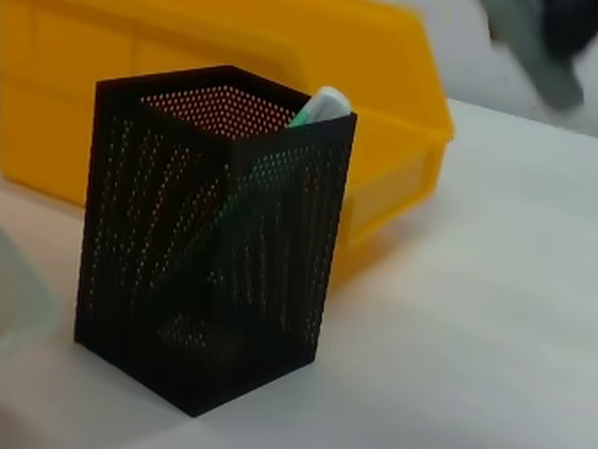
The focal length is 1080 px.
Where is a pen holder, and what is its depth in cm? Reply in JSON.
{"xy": [214, 234], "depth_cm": 37.3}
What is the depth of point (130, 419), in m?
0.389
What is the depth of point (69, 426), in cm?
37.9
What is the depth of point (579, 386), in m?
0.466
